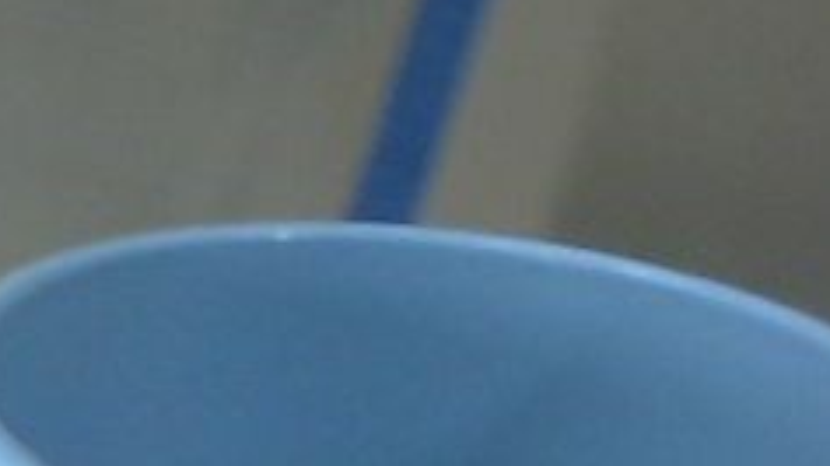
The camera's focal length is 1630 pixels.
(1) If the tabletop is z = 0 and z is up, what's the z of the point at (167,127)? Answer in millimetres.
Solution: around 0 millimeters
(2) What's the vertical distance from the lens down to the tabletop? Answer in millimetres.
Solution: around 236 millimeters
